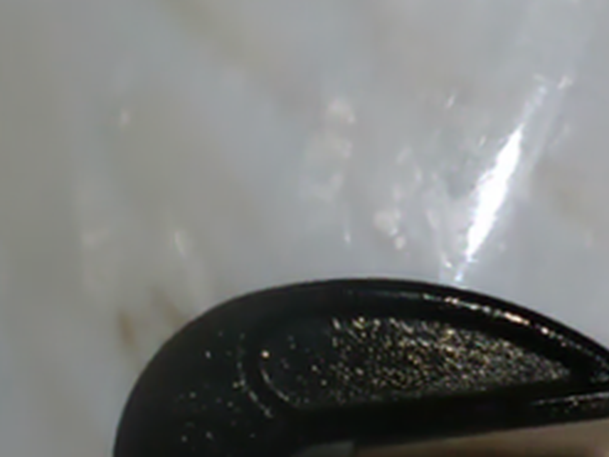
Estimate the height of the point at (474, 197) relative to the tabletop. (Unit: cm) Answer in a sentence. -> Measured up from the tabletop, the point at (474, 197) is at 0.0cm.
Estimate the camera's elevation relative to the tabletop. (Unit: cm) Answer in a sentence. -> The lens's height over the tabletop is 30.6cm.
